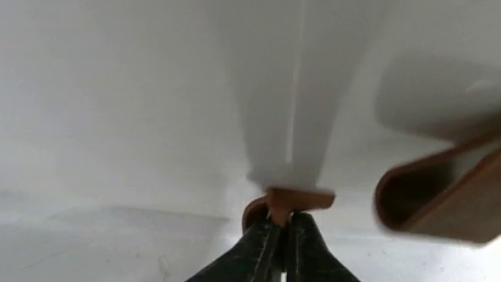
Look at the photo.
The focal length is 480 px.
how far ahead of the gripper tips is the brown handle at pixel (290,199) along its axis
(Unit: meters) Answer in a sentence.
The forward offset of the brown handle at pixel (290,199) from the gripper's fingertips along the gripper's axis is 0.006 m.

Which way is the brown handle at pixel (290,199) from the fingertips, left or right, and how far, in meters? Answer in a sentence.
The sideways correction needed to align the end effector with the brown handle at pixel (290,199) is 0.001 m right.

